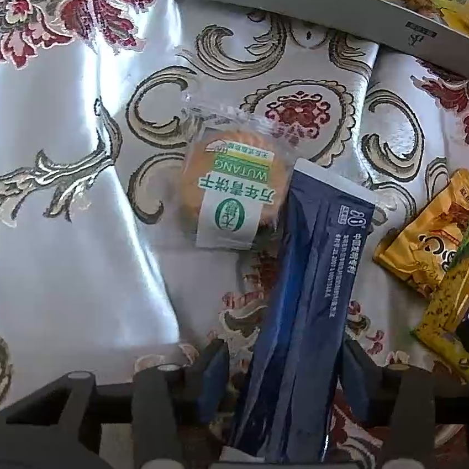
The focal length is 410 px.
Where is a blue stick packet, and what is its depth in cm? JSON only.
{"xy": [281, 417], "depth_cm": 12.8}
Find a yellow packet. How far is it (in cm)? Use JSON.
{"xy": [419, 255], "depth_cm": 21.7}
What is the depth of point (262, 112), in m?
0.215
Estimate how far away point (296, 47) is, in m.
0.263
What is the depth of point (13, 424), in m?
0.066
